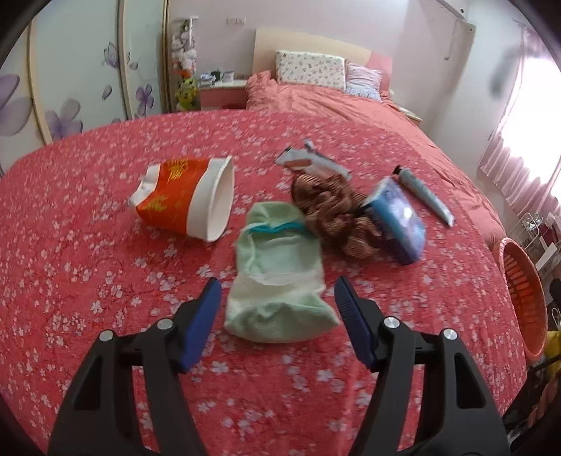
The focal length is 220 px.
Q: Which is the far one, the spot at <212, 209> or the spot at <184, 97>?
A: The spot at <184, 97>
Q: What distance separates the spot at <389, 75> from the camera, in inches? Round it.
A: 67 inches
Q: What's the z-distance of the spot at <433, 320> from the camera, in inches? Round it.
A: 6 inches
